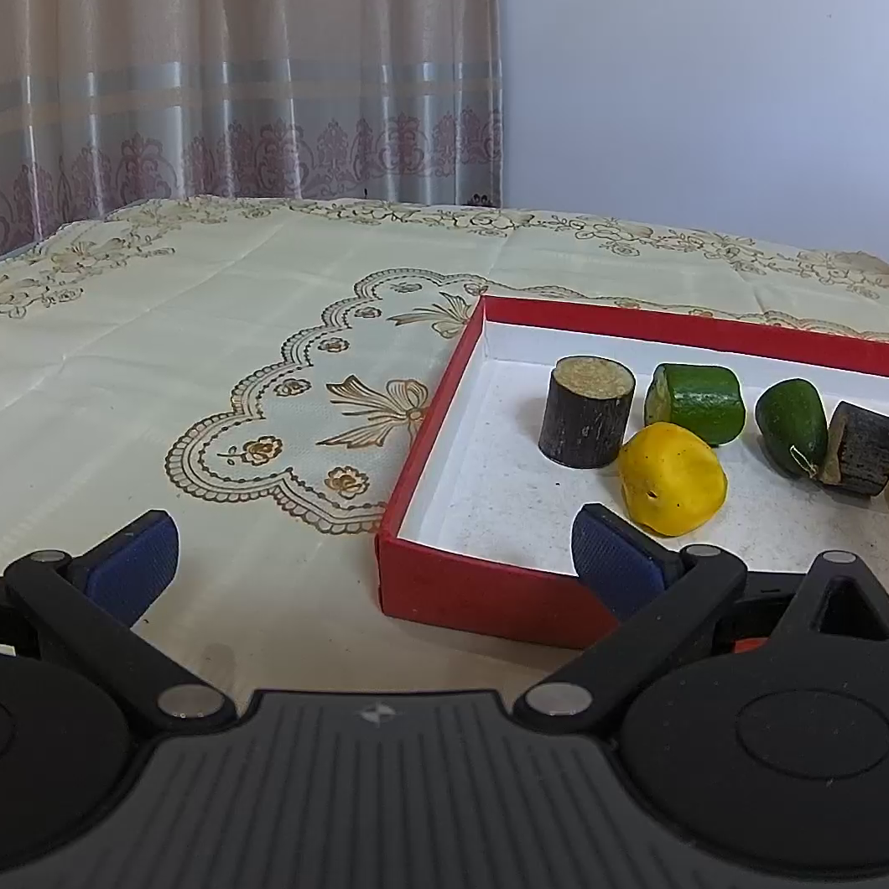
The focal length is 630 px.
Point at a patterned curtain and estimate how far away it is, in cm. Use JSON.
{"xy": [89, 18], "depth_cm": 74.0}
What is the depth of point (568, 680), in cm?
6.3
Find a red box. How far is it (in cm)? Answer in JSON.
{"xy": [431, 421], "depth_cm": 22.3}
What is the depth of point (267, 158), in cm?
101.2
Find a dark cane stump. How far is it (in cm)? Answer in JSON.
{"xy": [586, 410], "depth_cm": 22.9}
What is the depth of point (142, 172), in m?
0.87
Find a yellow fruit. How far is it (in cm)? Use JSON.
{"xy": [670, 477], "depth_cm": 19.8}
